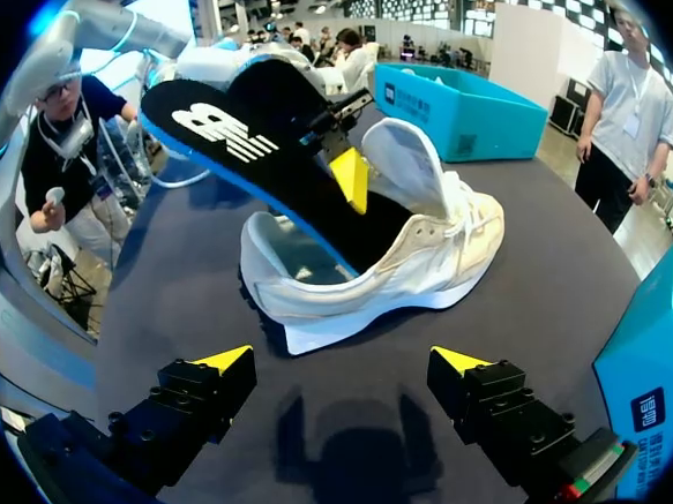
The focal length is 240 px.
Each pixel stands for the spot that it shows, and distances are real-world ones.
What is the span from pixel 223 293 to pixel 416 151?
0.24 metres

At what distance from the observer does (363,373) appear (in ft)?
0.64

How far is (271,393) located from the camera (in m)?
0.19

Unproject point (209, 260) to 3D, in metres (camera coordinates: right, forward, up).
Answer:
(-0.169, 0.293, -0.009)

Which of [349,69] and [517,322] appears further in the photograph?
[349,69]

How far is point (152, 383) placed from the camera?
18.6 cm

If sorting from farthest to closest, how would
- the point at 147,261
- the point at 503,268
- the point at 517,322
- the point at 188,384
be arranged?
the point at 147,261, the point at 503,268, the point at 517,322, the point at 188,384

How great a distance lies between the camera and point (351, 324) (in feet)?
0.68

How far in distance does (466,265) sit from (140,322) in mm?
394

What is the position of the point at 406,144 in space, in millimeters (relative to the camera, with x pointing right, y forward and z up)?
(45, 143, 71)

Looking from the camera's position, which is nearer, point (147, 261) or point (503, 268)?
point (503, 268)

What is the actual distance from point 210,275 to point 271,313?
0.15 m

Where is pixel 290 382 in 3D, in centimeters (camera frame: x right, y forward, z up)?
(-4.2, 19.3, -11.6)

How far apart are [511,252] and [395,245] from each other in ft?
0.74

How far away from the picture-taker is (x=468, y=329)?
20.8 centimetres

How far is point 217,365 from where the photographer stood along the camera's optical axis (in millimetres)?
78

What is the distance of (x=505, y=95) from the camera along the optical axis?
16.43 inches

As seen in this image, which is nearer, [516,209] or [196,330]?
[196,330]

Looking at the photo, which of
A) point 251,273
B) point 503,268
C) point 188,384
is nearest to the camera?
point 188,384

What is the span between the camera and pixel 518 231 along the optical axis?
0.28 metres

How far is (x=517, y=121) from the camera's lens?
13.29 inches

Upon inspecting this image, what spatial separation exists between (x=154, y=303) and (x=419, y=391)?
332 millimetres

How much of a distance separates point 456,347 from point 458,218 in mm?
121
